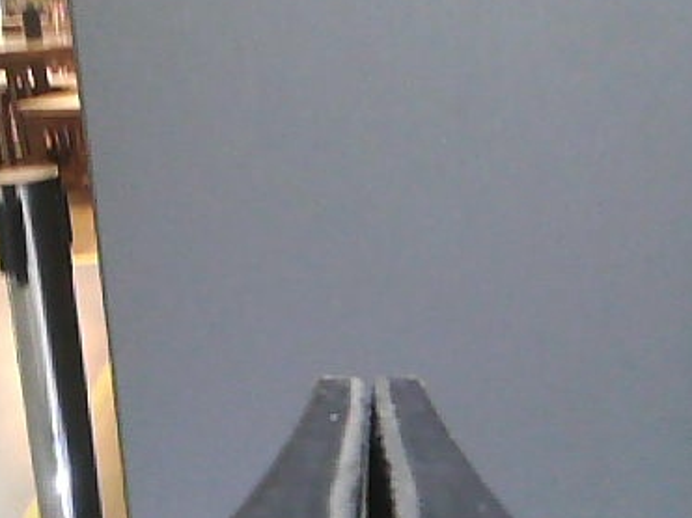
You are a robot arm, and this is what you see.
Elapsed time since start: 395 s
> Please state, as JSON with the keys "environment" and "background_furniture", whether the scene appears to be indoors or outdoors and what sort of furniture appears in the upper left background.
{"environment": "indoors", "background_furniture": "wooden tables"}
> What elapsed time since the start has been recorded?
The recorded elapsed time since the start is 395 s.
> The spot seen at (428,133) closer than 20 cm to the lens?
no
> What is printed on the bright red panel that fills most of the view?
The panel is grey and plain, with no visible print.
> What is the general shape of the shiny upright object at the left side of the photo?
Cylindrical, like a post
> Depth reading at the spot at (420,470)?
The camera sees the spot at (420,470) at a depth of 9.3 cm.
